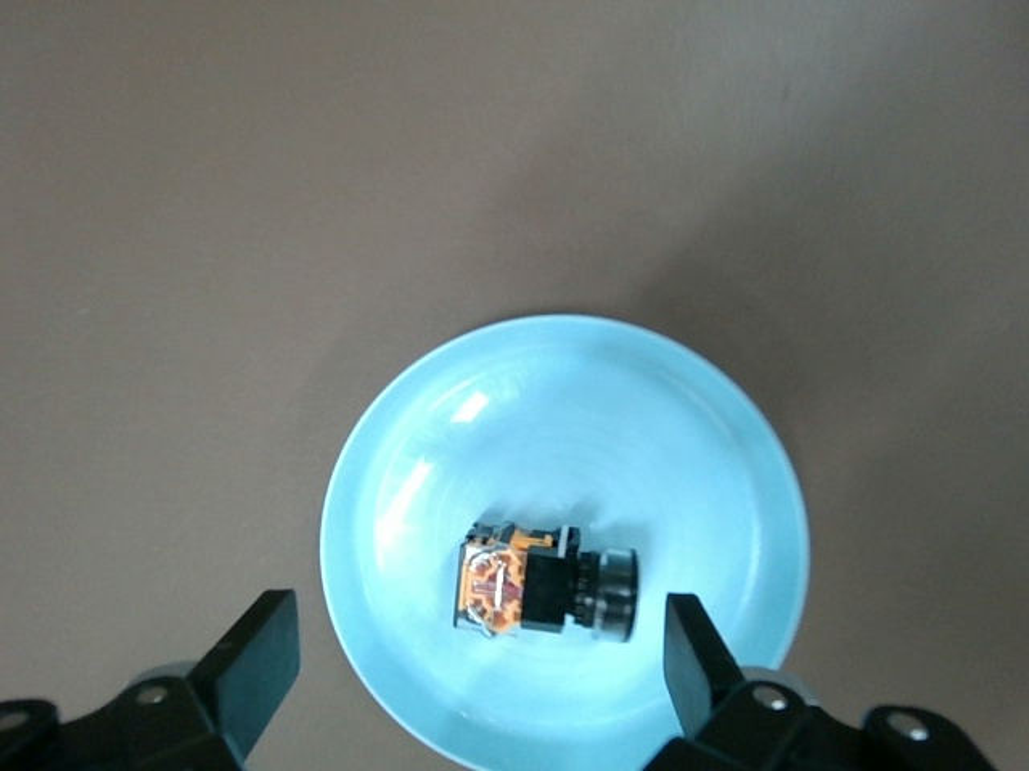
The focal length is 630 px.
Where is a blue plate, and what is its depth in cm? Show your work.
Location: (541, 421)
Edge pixels: (365, 685), (750, 400)
Apparent span = √((750 − 365)² + (685 − 400)²) = 479 px
Actual span ≈ 18.3 cm
Depth = focal length × actual span / apparent span = 630 × 18.3 / 479 = 24.1 cm
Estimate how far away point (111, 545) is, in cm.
26.5
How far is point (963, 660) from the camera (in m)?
0.252
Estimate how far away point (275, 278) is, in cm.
25.0
